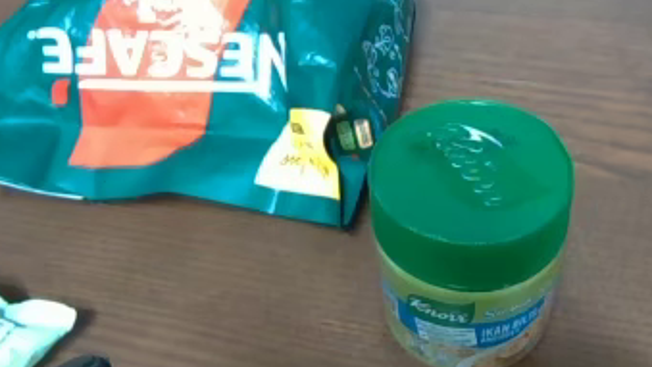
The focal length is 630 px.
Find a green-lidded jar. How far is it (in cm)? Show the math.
Location: (472, 162)
Opposite edges: (376, 237), (564, 237)
Apparent span = 564 - 376 = 188 px
Real span ~ 5.9 cm
Distance = focal length * real span / apparent span = 630 * 5.9 / 188 = 19.8 cm
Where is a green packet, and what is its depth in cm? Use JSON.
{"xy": [189, 73], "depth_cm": 29.1}
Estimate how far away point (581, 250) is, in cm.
27.7
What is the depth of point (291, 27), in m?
0.279
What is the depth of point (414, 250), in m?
0.186
